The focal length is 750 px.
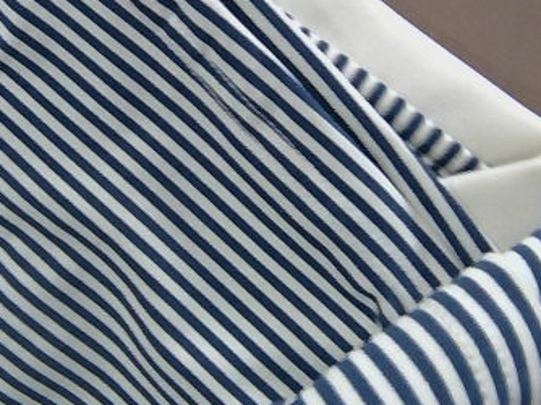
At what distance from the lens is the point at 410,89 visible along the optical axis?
0.225 meters

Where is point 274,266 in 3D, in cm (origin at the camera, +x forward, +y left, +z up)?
(22.9, -0.1, -1.9)

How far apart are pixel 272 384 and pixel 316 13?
11.1 centimetres

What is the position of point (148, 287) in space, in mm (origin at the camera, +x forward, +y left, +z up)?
(229, 37, -26)

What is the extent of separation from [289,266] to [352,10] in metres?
0.078

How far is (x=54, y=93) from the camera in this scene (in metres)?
0.228

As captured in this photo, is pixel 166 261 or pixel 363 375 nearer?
pixel 363 375

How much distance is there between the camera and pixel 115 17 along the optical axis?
0.222 metres

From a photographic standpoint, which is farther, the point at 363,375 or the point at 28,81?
the point at 28,81

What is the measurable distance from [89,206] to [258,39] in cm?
7.2

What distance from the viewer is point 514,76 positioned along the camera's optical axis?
22.7cm

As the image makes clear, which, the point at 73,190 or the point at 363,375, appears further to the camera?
the point at 73,190

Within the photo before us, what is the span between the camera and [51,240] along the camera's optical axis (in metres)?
0.231

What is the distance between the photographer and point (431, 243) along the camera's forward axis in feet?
0.735

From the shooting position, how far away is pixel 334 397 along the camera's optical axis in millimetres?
183

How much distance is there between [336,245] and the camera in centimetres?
22.5

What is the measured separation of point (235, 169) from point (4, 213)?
76mm

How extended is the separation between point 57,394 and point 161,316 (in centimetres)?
4.6

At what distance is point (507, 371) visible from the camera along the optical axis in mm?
188

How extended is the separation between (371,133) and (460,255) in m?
0.043

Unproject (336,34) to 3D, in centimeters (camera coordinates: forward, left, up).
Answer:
(22.2, -1.9, 5.0)
